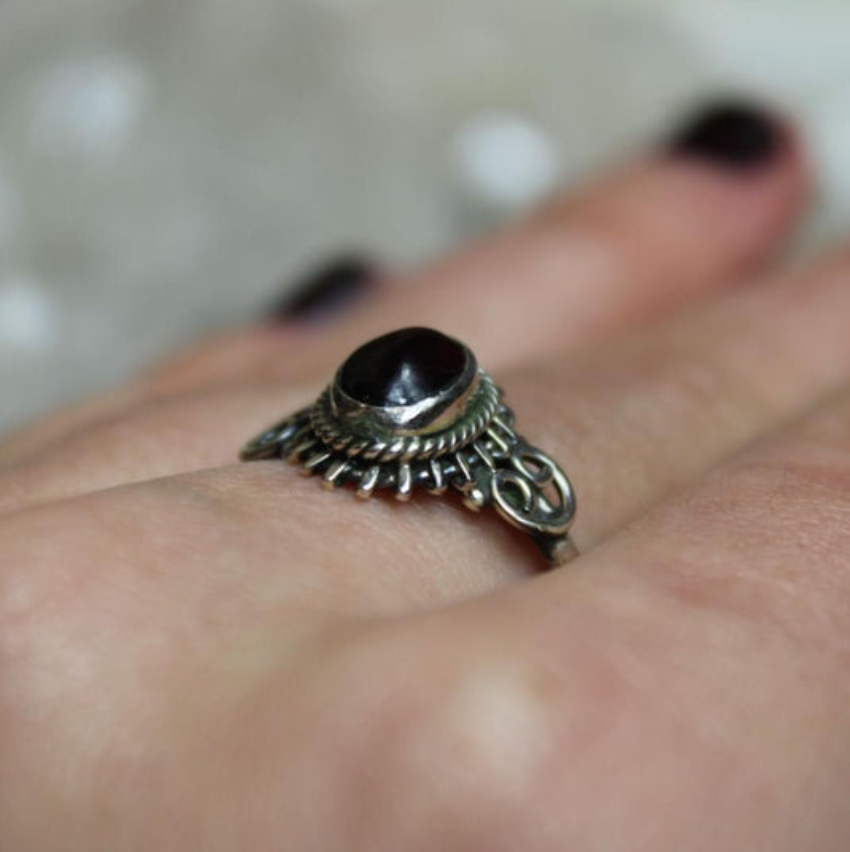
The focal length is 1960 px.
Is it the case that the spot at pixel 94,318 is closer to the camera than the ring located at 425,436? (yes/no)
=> no
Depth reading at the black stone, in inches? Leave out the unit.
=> 4.5
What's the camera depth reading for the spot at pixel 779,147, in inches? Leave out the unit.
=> 6.6
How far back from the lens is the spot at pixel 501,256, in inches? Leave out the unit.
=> 6.3
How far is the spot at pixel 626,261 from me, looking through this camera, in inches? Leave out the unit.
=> 6.3
